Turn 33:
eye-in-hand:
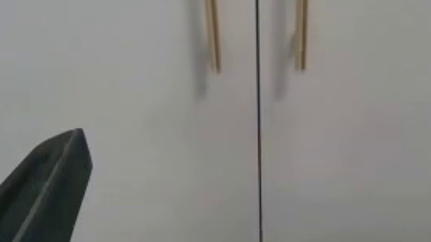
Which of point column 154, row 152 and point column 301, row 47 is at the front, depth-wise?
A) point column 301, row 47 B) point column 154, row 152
A)
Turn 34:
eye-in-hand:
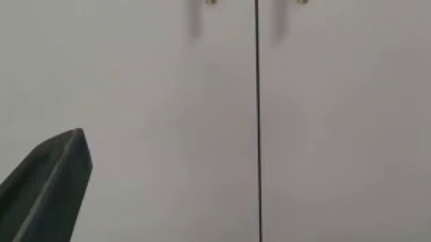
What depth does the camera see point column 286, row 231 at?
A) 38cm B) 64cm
B)
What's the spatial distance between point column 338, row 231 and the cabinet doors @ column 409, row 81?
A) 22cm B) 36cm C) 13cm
A)
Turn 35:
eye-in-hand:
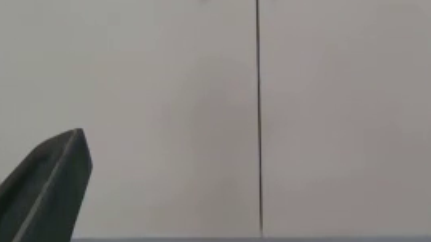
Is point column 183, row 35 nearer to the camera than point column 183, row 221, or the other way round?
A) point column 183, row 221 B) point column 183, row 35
B)
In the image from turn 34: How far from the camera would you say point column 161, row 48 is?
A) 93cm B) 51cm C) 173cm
B)
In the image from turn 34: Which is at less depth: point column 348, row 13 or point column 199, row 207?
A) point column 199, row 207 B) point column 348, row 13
B)
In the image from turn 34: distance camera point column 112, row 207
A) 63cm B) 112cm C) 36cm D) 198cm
A)
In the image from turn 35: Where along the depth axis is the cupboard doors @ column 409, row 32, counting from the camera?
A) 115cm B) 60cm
B)
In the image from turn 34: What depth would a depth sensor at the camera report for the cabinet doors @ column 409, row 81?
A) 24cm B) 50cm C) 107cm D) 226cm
B)
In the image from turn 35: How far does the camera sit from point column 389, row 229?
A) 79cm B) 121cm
A)
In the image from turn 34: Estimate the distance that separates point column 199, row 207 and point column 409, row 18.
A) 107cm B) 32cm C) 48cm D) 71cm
B)
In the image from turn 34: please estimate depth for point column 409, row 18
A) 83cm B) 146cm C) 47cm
C)
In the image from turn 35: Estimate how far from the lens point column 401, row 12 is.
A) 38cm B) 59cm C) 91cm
B)
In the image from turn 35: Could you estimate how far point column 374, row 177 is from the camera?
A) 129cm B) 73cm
B)
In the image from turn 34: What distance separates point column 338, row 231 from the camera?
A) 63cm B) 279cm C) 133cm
A)
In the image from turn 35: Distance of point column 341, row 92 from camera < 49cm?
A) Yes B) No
B)
